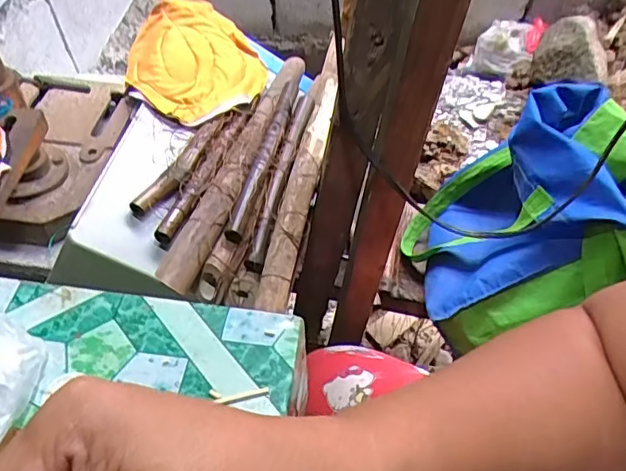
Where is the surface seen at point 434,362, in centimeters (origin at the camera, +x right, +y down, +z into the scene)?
(21.7, 22.6, 101.1)

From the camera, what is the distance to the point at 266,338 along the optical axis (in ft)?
1.25

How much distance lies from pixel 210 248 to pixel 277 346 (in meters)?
0.17

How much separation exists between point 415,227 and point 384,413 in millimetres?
667

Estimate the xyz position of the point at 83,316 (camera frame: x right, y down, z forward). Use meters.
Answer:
(-0.159, 0.056, 0.395)

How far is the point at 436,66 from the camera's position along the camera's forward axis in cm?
48.4

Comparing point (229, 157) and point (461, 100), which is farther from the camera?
point (461, 100)

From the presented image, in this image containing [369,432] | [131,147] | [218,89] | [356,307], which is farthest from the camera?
[356,307]

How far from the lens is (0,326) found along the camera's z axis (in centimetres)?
35.7

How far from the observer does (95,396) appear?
0.15 m

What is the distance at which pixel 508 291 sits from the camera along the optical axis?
0.69 meters

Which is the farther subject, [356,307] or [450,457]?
[356,307]

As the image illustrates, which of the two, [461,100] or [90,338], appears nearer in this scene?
[90,338]

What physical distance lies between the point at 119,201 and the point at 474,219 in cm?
50.5

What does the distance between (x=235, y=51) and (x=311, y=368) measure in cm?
40.8

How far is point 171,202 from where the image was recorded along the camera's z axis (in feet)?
1.84

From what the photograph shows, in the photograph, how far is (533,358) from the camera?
10.89 inches

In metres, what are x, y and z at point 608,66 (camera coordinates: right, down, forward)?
(0.629, -0.360, 1.210)

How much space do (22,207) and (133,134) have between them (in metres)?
0.21

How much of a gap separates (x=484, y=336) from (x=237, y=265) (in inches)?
13.55

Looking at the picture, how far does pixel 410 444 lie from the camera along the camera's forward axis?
0.611 ft

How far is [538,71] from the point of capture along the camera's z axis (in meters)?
1.31

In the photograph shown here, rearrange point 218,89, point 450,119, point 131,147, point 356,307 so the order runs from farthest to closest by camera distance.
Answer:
point 450,119 > point 356,307 > point 218,89 > point 131,147
